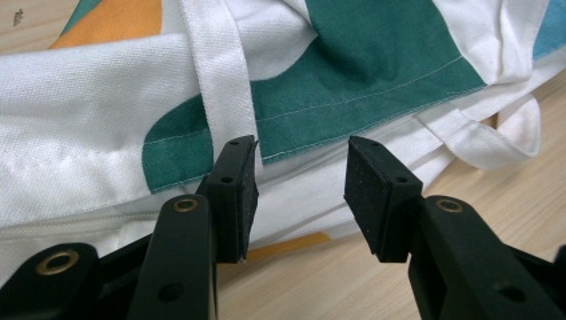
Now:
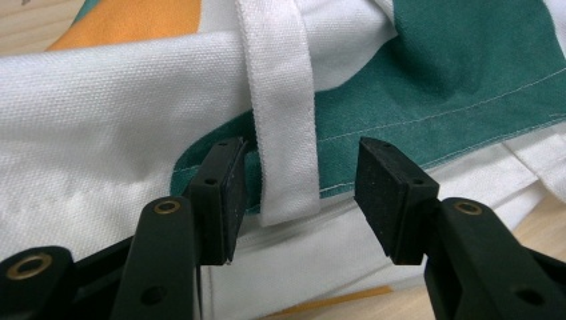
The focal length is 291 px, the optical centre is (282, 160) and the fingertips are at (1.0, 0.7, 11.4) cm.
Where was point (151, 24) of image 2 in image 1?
[123, 31]
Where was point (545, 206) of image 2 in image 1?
[457, 168]
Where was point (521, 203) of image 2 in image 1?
[434, 165]
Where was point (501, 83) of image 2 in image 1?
[413, 71]
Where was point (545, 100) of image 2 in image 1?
[445, 82]
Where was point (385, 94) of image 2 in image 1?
[316, 81]
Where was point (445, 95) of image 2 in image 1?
[368, 82]
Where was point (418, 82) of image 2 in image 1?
[343, 71]
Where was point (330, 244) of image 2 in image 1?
[277, 202]
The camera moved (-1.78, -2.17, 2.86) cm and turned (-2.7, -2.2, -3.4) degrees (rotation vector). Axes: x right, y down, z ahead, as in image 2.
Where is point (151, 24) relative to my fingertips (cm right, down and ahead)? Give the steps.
Match in image 1: (123, 31)
Lens distortion: small
Corrected for the turn = (123, 31) rotated by (2.7, 2.2, 3.4) degrees = (142, 8)
Shift in y = 8 − 24 = -16 px
Pixels from centre = 8 − 160 = -152 px
Depth = (focal length × move down − pixels from centre × move ahead) ÷ shift = (291 × (-2.17) − (-152) × 2.86) ÷ (-16) = (-631.47 − (-434.72)) ÷ (-16) = -196.75 ÷ (-16) = 12.3 cm
Right of the camera = (x − centre x) × depth ÷ focal length = (151 − 282) × 12.3 ÷ 291 = -5.5 cm
Down from the camera = (y − centre y) × depth ÷ focal length = (24 − 160) × 12.3 ÷ 291 = -5.7 cm
From the fingertips = (right, down, depth) − fingertips = (-5.5, -5.7, 12.3) − (1.0, 0.7, 11.4) = (-6.5, -6.4, 0.9) cm
Between the fingers? no
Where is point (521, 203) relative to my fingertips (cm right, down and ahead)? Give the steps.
Match in image 1: (434, 165)
Lens distortion: small
Corrected for the turn = (434, 165) rotated by (2.7, 2.2, 3.4) degrees = (448, 161)
Shift in x = 448 − 521 = -73 px
Pixels from centre = 448 − 282 = 166 px
Depth = (focal length × move right − pixels from centre × move ahead) ÷ shift = (291 × (-1.78) − 166 × 2.86) ÷ (-73) = (-517.98 − 474.76) ÷ (-73) = -992.74 ÷ (-73) = 13.6 cm
Right of the camera = (x − centre x) × depth ÷ focal length = (521 − 282) × 13.6 ÷ 291 = 11.2 cm
Down from the camera = (y − centre y) × depth ÷ focal length = (203 − 160) × 13.6 ÷ 291 = 2.0 cm
From the fingertips = (right, down, depth) − fingertips = (11.2, 2.0, 13.6) − (1.0, 0.7, 11.4) = (10.2, 1.3, 2.2) cm
Between the fingers? no
